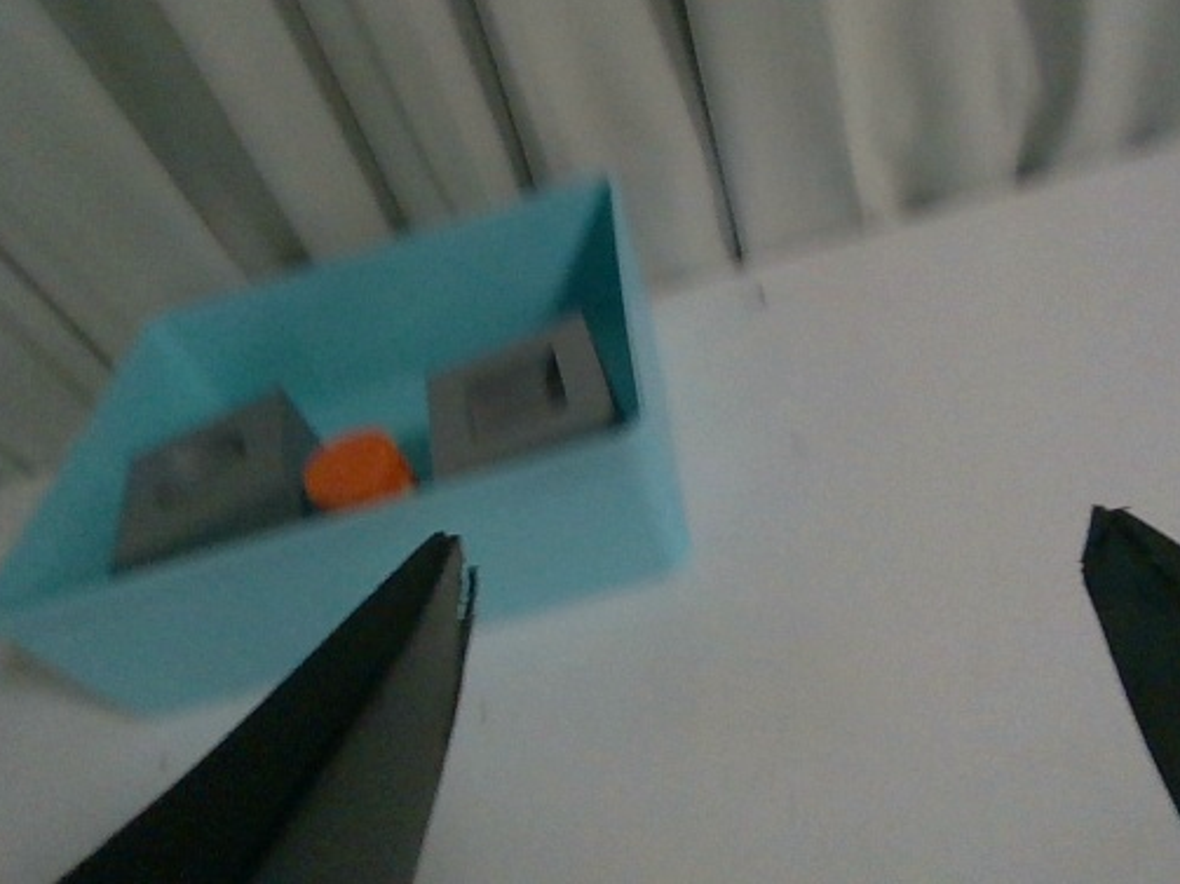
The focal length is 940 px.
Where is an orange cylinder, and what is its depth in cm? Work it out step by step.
Position in the image: (353, 467)
Endpoints: (305, 484), (405, 456)
Size in the image = √((405 − 305)² + (484 − 456)²) = 104 px
Actual size ≈ 4.8 cm
Distance from the camera = focal length × actual size / size in the image = 940 × 4.8 / 104 = 43.4 cm
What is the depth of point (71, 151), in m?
0.538
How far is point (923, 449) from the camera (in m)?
0.472
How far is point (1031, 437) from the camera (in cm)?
46.1
